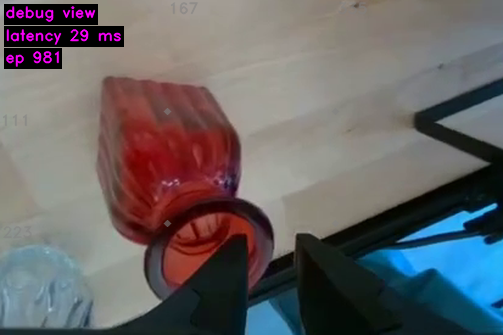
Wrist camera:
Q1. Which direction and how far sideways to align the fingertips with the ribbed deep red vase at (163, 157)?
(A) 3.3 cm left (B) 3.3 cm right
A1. A

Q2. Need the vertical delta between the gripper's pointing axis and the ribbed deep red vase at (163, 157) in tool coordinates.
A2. 1.8 cm up

